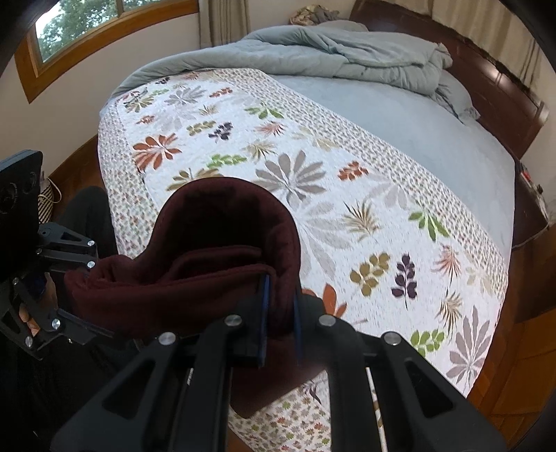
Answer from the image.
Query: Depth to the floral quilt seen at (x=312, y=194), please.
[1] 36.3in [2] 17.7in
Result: 2
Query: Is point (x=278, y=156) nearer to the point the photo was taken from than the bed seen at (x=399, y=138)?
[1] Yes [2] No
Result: 1
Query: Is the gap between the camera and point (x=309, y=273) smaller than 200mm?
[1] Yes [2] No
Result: 2
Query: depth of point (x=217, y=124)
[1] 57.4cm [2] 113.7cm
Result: 1
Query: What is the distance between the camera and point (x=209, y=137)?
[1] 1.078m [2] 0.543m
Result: 2
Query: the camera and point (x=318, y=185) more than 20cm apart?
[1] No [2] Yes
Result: 2
